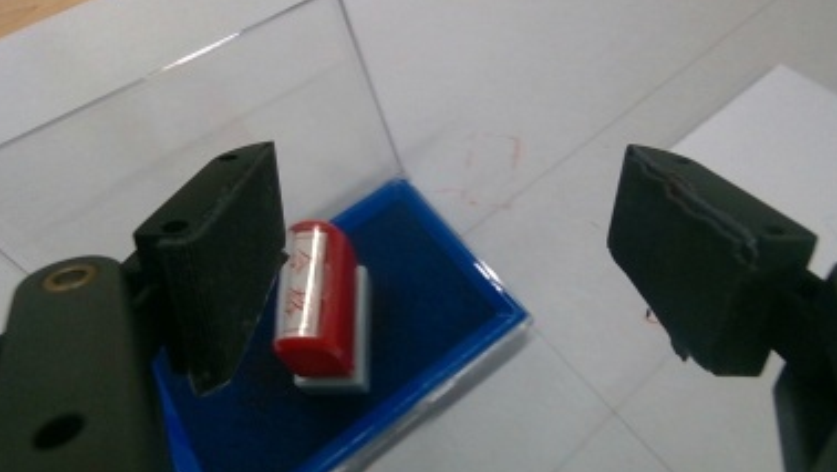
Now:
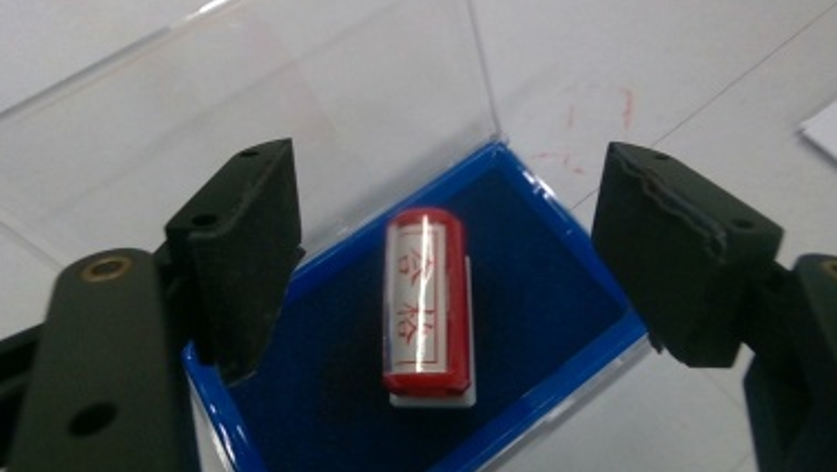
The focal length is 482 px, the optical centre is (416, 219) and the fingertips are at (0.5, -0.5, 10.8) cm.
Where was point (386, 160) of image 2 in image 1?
[312, 197]
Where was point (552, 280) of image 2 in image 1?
[440, 289]
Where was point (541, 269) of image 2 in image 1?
[432, 280]
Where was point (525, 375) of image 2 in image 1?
[412, 364]
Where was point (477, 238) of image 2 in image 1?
[380, 255]
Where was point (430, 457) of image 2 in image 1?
[330, 433]
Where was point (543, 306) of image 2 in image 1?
[431, 310]
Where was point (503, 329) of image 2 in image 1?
[397, 328]
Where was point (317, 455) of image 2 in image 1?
[236, 435]
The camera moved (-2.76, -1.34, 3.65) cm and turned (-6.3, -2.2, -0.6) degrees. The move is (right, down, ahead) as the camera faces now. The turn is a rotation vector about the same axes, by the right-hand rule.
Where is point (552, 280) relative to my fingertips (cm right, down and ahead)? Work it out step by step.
Match in image 1: (440, 289)
Lens distortion: small
Corrected for the turn = (440, 289) rotated by (6.3, 2.2, 0.6) degrees = (458, 236)
Parallax in x = 458 - 552 = -94 px
Pixels from centre = 458 - 416 = 42 px
Depth = (focal length * move right - pixels from centre * move ahead) / parallax = (482 * (-2.76) - 42 * 3.65) / (-94) = (-1330.32 - 153.3) / (-94) = -1483.62 / (-94) = 15.8 cm
Right of the camera = (x - centre x) * depth / focal length = (552 - 416) * 15.8 / 482 = 4.5 cm
Down from the camera = (y - centre y) * depth / focal length = (280 - 219) * 15.8 / 482 = 2.0 cm
Offset = (right, down, depth) - fingertips = (4.5, 2.0, 15.8) - (0.5, -0.5, 10.8) = (4.0, 2.5, 5.0) cm
Is that point where the fingertips would close? no
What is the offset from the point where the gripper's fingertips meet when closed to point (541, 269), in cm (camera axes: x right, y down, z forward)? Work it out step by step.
Match in image 1: (432, 280)
Lens distortion: small
Corrected for the turn = (432, 280) rotated by (6.3, 2.2, 0.6) degrees = (450, 227)
Parallax in x = 450 - 541 = -91 px
Pixels from centre = 450 - 416 = 34 px
Depth = (focal length * move right - pixels from centre * move ahead) / parallax = (482 * (-2.76) - 34 * 3.65) / (-91) = (-1330.32 - 124.1) / (-91) = -1454.42 / (-91) = 16.0 cm
Right of the camera = (x - centre x) * depth / focal length = (541 - 416) * 16.0 / 482 = 4.1 cm
Down from the camera = (y - centre y) * depth / focal length = (269 - 219) * 16.0 / 482 = 1.7 cm
Offset = (right, down, depth) - fingertips = (4.1, 1.7, 16.0) - (0.5, -0.5, 10.8) = (3.6, 2.2, 5.2) cm
Is that point where the fingertips would close? no
